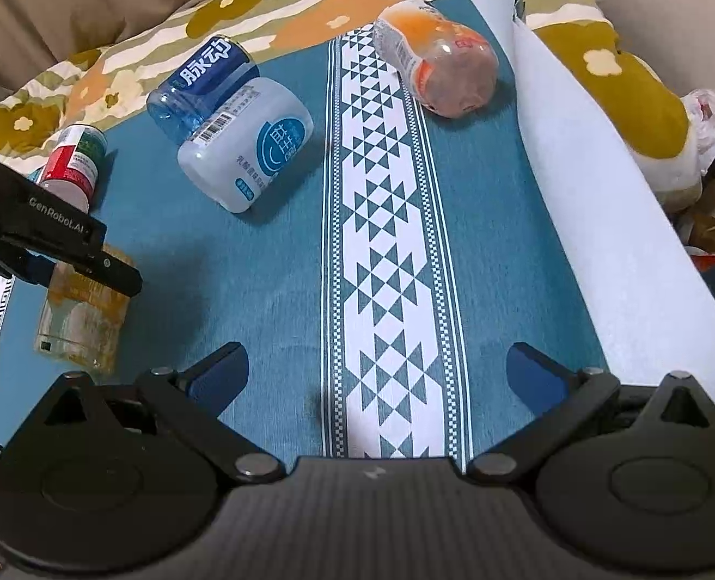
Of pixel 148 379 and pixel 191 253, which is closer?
pixel 148 379

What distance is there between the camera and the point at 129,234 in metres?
0.297

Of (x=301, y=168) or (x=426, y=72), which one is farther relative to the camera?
(x=301, y=168)

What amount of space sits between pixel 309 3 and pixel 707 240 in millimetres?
930

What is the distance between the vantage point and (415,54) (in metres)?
0.210

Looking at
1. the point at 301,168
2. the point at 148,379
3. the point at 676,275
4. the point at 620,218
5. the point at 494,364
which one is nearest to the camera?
the point at 148,379

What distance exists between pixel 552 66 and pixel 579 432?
19.2cm

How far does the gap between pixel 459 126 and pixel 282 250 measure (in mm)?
136

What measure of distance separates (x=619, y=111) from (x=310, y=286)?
366 mm

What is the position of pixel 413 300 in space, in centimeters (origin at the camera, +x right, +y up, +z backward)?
(2.7, -0.5, -20.0)

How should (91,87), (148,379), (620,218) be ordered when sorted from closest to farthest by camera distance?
(148,379), (620,218), (91,87)

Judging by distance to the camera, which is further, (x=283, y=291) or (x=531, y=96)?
(x=283, y=291)

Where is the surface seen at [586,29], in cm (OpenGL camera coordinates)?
(28.6, 32.0, -36.8)

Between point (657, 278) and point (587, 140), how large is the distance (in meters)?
0.074

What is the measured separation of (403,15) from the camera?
0.722 feet

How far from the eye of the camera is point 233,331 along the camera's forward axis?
0.227 metres

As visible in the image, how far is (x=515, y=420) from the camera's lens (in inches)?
6.30

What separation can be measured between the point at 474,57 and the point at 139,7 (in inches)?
59.26

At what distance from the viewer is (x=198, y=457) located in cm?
5.9

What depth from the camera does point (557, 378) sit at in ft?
0.321

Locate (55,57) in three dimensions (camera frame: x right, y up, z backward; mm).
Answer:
(-1256, 904, -1097)

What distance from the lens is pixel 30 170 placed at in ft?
2.824

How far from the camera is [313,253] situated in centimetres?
23.1
